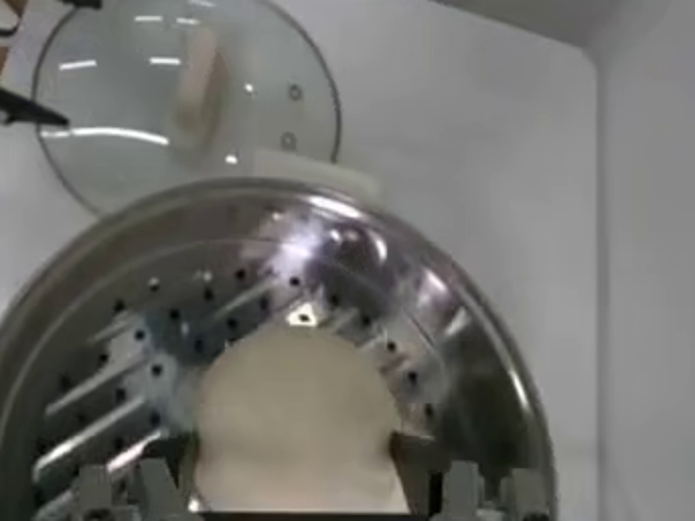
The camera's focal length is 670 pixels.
* **further back: the spot at pixel (197,303) or the spot at pixel (687,15):** the spot at pixel (687,15)
* **further back: the spot at pixel (276,268) or the spot at pixel (483,106):** the spot at pixel (483,106)
* **further back: the spot at pixel (562,39) or the spot at pixel (57,477):** the spot at pixel (562,39)
* **the spot at pixel (503,104) observed depth:** 28.4 inches
* **3D distance between the spot at pixel (197,303) and the spot at pixel (57,477):** 5.0 inches
* **true distance the spot at pixel (687,15) to the spot at pixel (276,268):** 19.7 inches
* **estimated 3D distance, the spot at pixel (483,106) to the spot at pixel (503,104):** 0.9 inches
